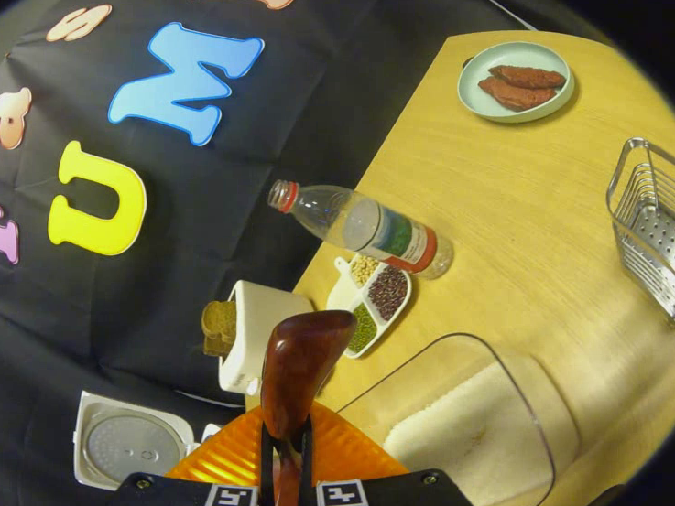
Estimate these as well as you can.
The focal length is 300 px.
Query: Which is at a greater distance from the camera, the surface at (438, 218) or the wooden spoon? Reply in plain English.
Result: That would be the surface at (438, 218).
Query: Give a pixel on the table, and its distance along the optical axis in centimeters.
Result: (519, 183), 29.0 cm
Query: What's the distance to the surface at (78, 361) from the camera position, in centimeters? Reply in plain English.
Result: Roughly 75.0 cm from the viewpoint.
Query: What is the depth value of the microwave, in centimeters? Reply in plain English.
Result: I don't see the microwave anywhere in the frame.
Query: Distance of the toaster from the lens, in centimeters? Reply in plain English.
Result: The camera is 41.5 cm from the toaster.
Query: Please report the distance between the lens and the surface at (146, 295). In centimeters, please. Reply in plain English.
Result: Looks like 73.8 cm.
